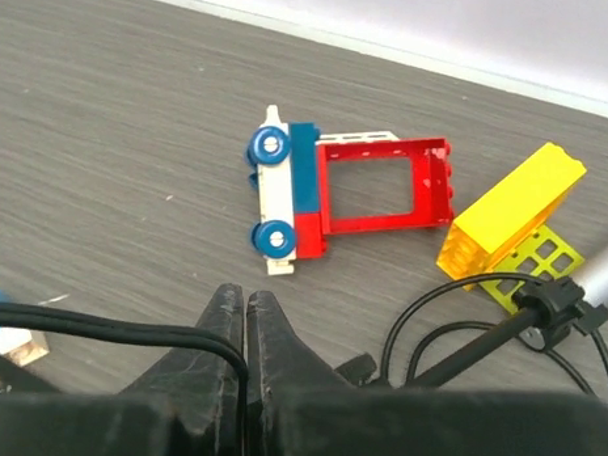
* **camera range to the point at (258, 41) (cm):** 55.6
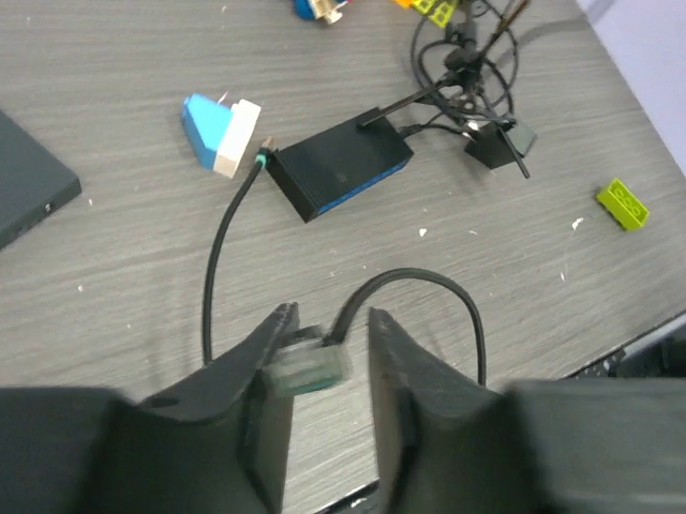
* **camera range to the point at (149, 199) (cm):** 38.6
